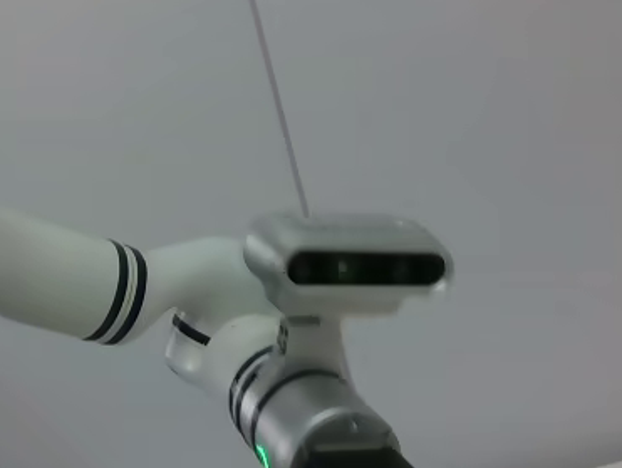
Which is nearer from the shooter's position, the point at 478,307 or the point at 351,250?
the point at 351,250

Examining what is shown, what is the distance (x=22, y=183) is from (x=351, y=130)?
0.273m

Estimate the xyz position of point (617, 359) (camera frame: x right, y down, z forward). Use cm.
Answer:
(26.4, 10.9, 90.1)

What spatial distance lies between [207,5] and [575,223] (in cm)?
36.2

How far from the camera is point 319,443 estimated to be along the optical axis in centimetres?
47.8

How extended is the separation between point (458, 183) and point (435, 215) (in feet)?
0.109

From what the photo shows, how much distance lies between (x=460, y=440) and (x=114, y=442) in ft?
0.967

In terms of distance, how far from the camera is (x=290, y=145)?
84.3cm

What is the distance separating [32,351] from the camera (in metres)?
0.815

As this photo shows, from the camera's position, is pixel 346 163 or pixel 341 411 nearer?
pixel 341 411

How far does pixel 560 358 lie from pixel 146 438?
36.1 centimetres

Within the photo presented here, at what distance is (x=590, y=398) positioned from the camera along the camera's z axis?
0.899m

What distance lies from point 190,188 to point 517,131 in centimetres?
28.0

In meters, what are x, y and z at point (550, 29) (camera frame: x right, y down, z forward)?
(0.199, -0.171, 0.871)

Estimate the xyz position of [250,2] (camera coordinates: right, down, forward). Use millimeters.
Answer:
(-49, -188, 828)

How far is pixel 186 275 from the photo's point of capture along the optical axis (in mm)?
546

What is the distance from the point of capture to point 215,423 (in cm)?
84.5

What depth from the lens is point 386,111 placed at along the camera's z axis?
85.4cm

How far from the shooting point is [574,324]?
89.4 cm

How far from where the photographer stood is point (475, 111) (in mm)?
866

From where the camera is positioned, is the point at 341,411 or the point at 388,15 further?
the point at 388,15
